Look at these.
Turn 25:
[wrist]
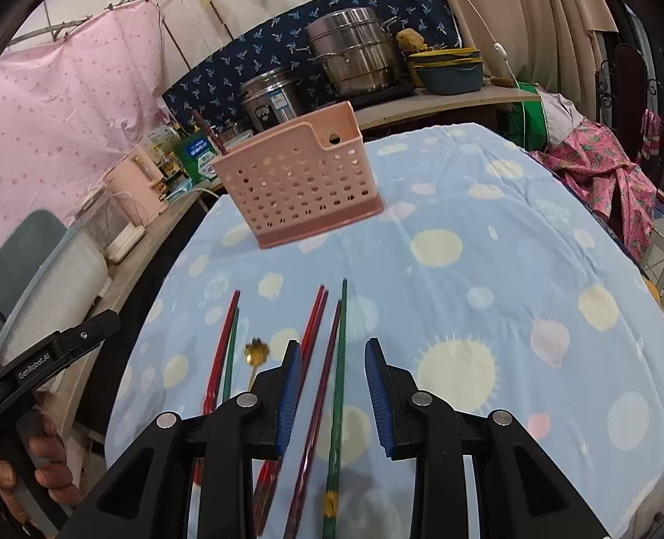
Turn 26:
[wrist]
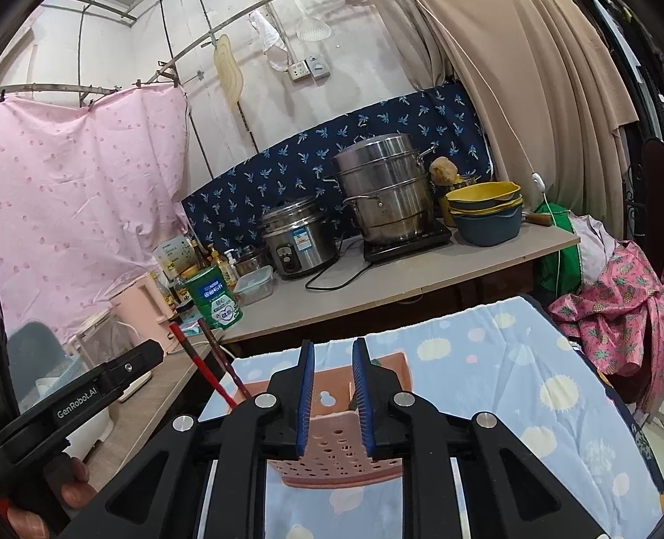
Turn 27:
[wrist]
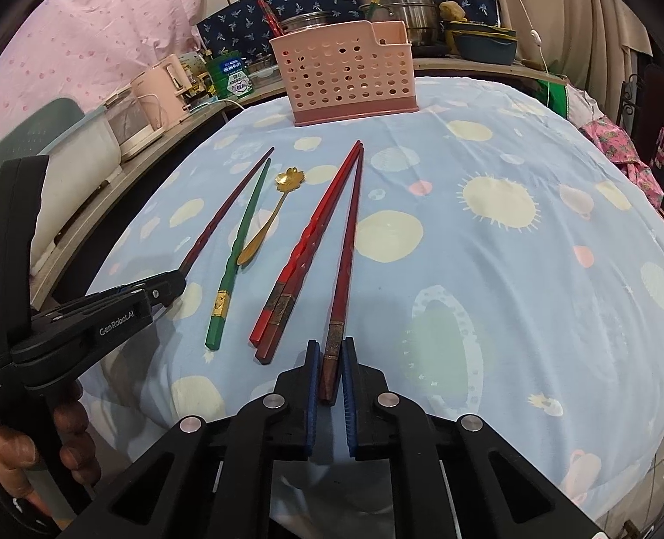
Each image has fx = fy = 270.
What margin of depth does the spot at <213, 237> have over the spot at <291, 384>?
Approximately 13.6 cm.
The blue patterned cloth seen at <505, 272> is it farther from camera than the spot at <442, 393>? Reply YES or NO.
YES.
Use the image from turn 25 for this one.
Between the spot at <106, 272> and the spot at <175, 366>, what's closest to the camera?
The spot at <175, 366>.
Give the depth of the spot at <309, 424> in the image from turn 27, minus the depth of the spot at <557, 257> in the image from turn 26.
-56.2 cm.
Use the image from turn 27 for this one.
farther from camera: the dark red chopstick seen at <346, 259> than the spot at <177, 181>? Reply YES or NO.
NO.
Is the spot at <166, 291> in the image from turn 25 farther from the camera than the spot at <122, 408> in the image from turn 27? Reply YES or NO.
YES.
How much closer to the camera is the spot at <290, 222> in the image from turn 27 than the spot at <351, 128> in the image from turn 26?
81.2 cm.
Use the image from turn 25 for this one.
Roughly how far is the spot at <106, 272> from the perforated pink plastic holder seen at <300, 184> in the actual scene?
Approximately 56.3 cm.
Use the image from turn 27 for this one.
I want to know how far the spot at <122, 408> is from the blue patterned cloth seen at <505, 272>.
Approximately 26.0 cm.
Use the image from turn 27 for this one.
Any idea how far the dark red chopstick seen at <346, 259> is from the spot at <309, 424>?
Approximately 10.7 cm.
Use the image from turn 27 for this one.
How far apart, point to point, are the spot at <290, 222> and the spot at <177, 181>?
Approximately 27.8 cm.
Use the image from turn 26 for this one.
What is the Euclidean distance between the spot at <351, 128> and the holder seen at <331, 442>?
Approximately 110.0 cm.
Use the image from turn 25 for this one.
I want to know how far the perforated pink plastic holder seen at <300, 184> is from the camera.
Approximately 31.6 cm.
